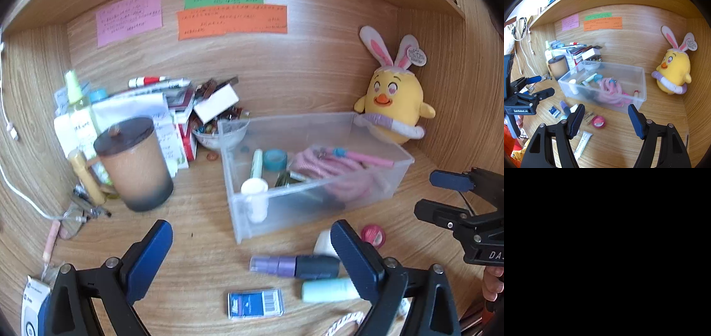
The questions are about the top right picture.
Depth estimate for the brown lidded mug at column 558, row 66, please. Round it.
12 inches
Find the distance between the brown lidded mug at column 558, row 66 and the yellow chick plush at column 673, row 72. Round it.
18 inches
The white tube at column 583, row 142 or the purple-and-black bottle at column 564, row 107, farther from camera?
The purple-and-black bottle
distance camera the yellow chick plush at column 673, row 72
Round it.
7 inches
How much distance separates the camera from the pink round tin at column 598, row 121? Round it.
7 inches
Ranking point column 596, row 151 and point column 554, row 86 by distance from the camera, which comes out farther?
Point column 554, row 86
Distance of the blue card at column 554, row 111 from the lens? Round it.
8 inches
